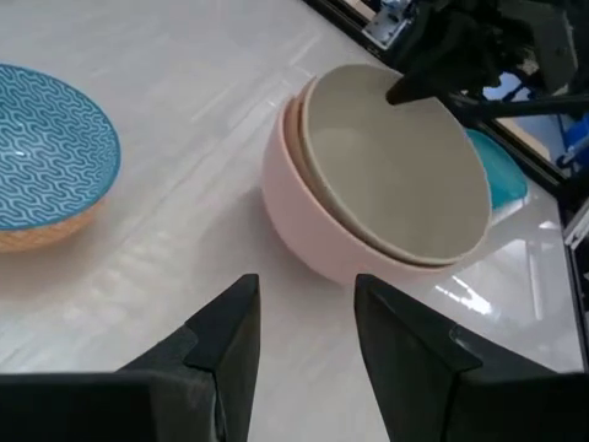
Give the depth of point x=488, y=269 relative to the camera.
49.5 centimetres
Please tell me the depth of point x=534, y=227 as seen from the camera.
62.8 centimetres
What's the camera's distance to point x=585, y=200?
71.9 centimetres
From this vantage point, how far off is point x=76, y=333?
22.5 centimetres
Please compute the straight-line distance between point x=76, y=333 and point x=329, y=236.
16.6 centimetres
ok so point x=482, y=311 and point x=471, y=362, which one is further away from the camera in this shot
point x=482, y=311
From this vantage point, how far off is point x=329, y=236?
26.4 centimetres
